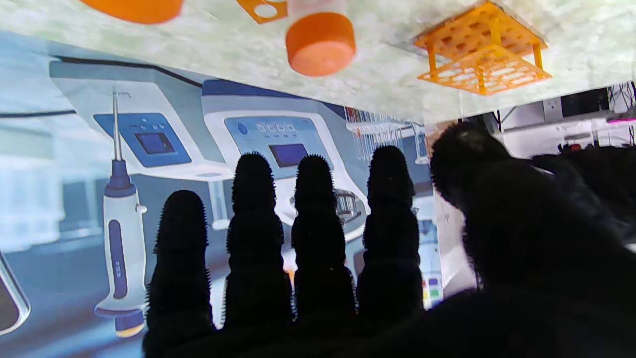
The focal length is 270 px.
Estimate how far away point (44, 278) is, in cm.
36.6
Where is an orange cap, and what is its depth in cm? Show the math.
Pixel: (321, 38)
Opposite edges: (287, 49), (355, 39)
Size in the image = sqrt((355 - 287)^2 + (49 - 39)^2) = 69 px
Actual size: about 3.2 cm
Depth = focal length * actual size / size in the image = 270 * 3.2 / 69 = 12.5 cm
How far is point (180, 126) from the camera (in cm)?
52.8
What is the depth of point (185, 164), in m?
0.529
